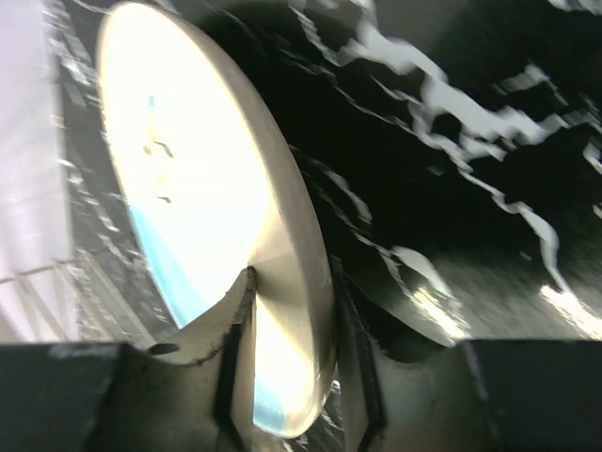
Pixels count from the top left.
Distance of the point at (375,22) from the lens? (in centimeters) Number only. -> 11.4
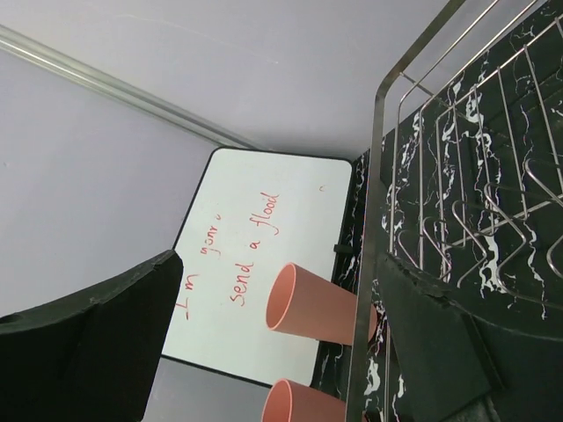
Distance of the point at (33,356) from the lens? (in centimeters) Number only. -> 6.1
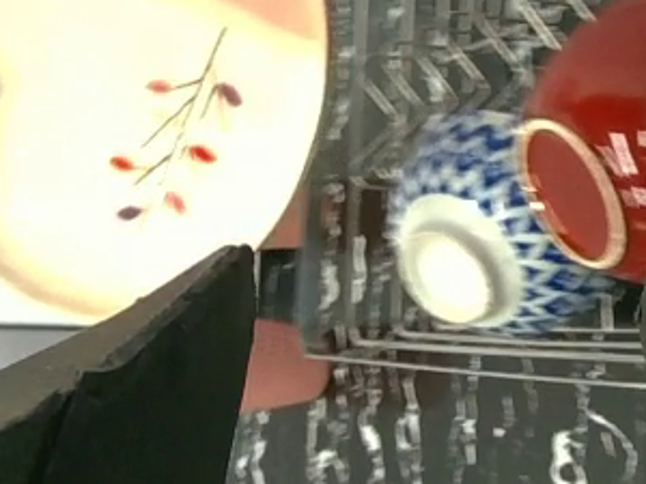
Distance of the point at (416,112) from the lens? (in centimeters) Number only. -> 61.7
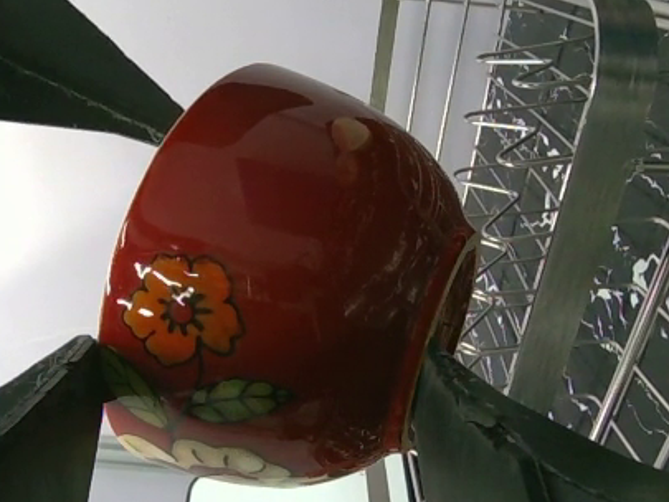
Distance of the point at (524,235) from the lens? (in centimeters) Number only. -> 49.2
